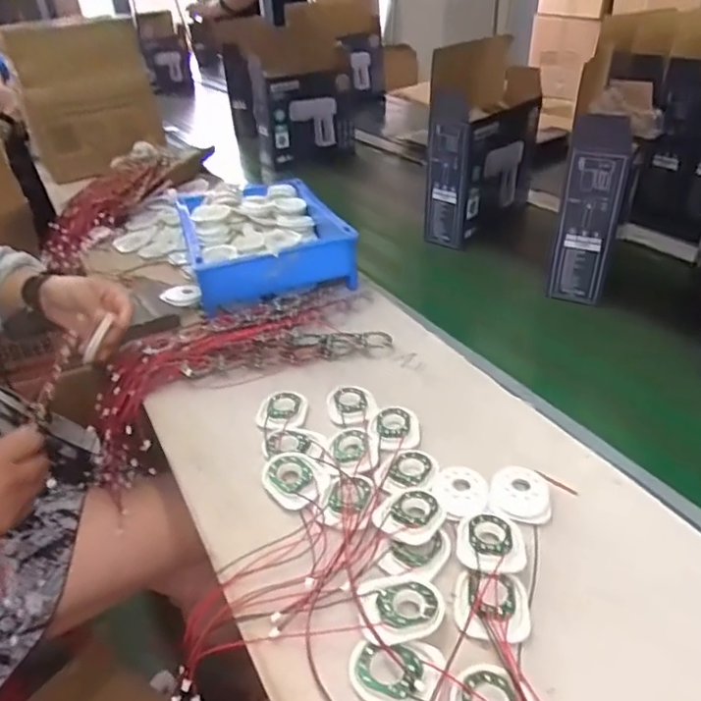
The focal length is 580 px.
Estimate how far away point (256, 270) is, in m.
0.835
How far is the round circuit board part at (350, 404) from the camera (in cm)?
59.3
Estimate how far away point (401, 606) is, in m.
0.394
